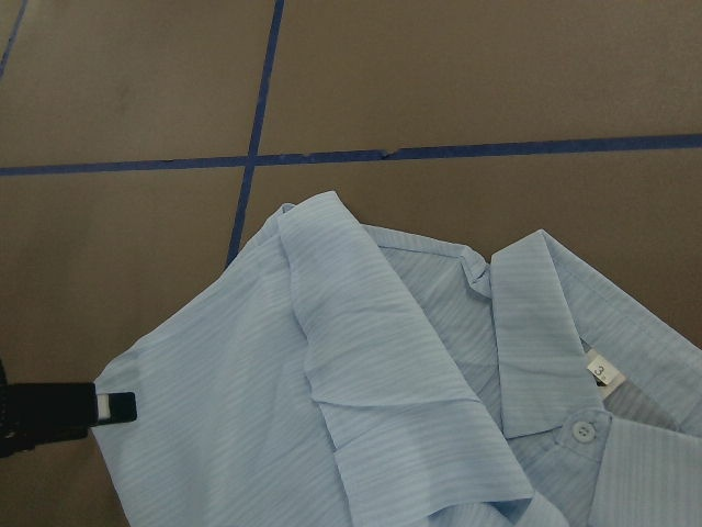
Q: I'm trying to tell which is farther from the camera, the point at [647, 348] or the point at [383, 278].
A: the point at [383, 278]
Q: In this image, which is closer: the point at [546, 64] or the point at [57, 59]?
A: the point at [546, 64]
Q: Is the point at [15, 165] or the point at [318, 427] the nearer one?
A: the point at [318, 427]
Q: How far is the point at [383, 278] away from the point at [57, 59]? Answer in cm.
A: 50.4 cm
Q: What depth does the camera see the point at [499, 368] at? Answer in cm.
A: 33.3 cm
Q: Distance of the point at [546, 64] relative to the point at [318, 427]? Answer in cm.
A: 31.9 cm
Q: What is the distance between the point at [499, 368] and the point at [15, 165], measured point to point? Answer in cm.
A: 55.8 cm
